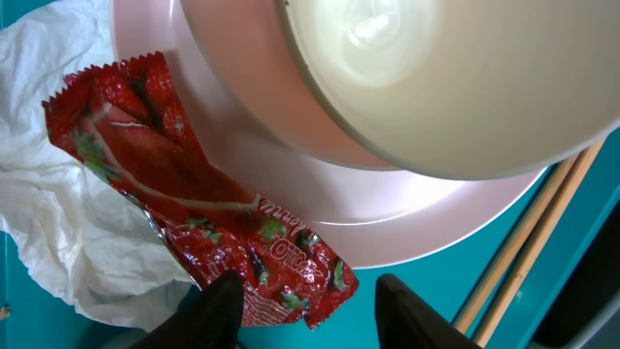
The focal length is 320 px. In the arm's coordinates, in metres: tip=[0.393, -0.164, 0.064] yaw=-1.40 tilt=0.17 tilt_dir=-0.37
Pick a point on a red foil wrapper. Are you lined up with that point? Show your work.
Red foil wrapper: at (194, 213)
Where the gripper would land: (302, 234)
Error right in the picture ≈ -0.037 m
Error up in the picture ≈ 0.017 m
Picture right, in the arm's axes = (cos(yaw), sin(yaw)) = (cos(-1.40), sin(-1.40)) = (0.170, -0.985)
Picture up, in the arm's axes = (-sin(yaw), cos(yaw)) = (0.985, 0.170)
Move = error right * picture right + error up * picture up = -0.037 * (0.170, -0.985) + 0.017 * (0.985, 0.170) = (0.010, 0.039) m
New position = tip + move = (0.393, -0.164) + (0.010, 0.039) = (0.403, -0.125) m
Distance to move = sqrt(0.010^2 + 0.039^2) = 0.040 m
Lined up (within 0.02 m)? 0.040 >= 0.02, so no
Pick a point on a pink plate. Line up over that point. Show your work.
Pink plate: at (407, 219)
Where the gripper would land: (302, 234)
Error right in the picture ≈ 0.054 m
Error up in the picture ≈ -0.006 m (measured in the arm's xy plane; from this camera angle, the point appears above the landing spot)
Picture right, in the arm's axes = (cos(yaw), sin(yaw)) = (cos(-1.40), sin(-1.40)) = (0.170, -0.985)
Picture up, in the arm's axes = (-sin(yaw), cos(yaw)) = (0.985, 0.170)
Move = error right * picture right + error up * picture up = 0.054 * (0.170, -0.985) + (-0.006) * (0.985, 0.170) = (0.003, -0.054) m
New position = tip + move = (0.393, -0.164) + (0.003, -0.054) = (0.396, -0.218) m
Distance to move = sqrt(0.003^2 + (-0.054)^2) = 0.054 m
Lined up already (within 0.02 m)? 0.054 >= 0.02, so no
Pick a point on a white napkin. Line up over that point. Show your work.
White napkin: at (53, 223)
Where the gripper would land: (302, 234)
Error right in the picture ≈ -0.103 m
Error up in the picture ≈ 0.001 m
Picture right, in the arm's axes = (cos(yaw), sin(yaw)) = (cos(-1.40), sin(-1.40)) = (0.170, -0.985)
Picture up, in the arm's axes = (-sin(yaw), cos(yaw)) = (0.985, 0.170)
Move = error right * picture right + error up * picture up = -0.103 * (0.170, -0.985) + 0.001 * (0.985, 0.170) = (-0.017, 0.102) m
New position = tip + move = (0.393, -0.164) + (-0.017, 0.102) = (0.376, -0.062) m
Distance to move = sqrt((-0.017)^2 + 0.102^2) = 0.103 m
Lined up already (within 0.02 m)? 0.103 >= 0.02, so no
